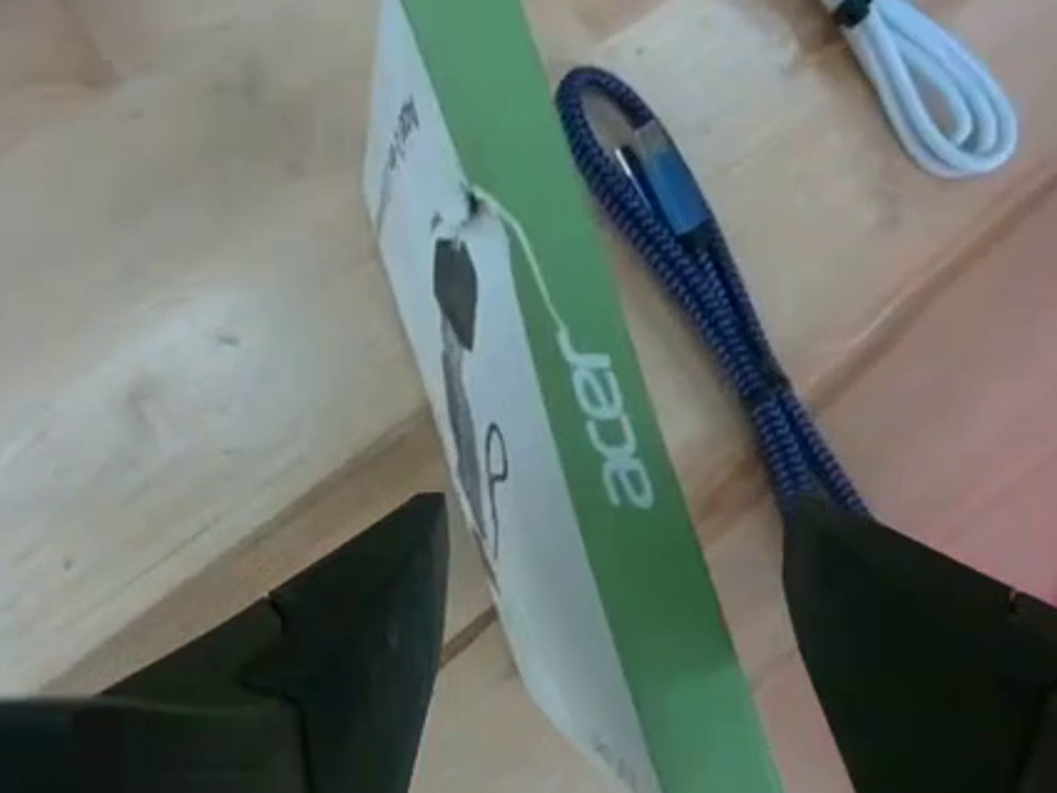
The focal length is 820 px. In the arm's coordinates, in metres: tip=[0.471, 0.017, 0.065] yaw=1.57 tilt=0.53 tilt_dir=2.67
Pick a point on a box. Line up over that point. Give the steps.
Box: at (563, 478)
Spot straight below the gripper: (635, 542)
Gap right in the picture ~ -0.013 m
Gap up in the picture ~ 0.008 m
Picture right, in the arm's axes = (cos(yaw), sin(yaw)) = (cos(1.57), sin(1.57)) = (0.001, 1.000)
Picture up, in the arm's axes = (-sin(yaw), cos(yaw)) = (-1.000, 0.001)
Move = gap right * picture right + gap up * picture up = -0.013 * (0.001, 1.000) + 0.008 * (-1.000, 0.001) = (-0.008, -0.013) m
Goal = tip + move = (0.471, 0.017) + (-0.008, -0.013) = (0.463, 0.004) m
Length of the move = sqrt((-0.008)**2 + (-0.013)**2) = 0.015 m
Lined up to begin with (within 0.02 m)? 0.015 < 0.02, so yes
